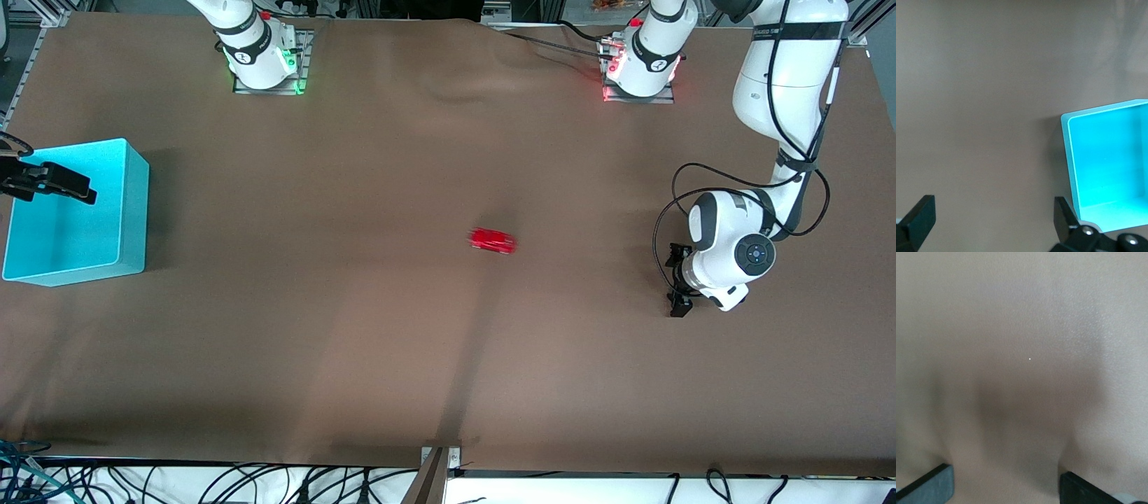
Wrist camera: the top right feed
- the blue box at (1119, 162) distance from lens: 591 millimeters
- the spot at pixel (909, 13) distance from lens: 491 millimeters
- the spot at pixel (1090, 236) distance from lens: 102 millimeters
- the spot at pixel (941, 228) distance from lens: 595 millimeters
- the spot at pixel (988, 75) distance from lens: 531 millimeters
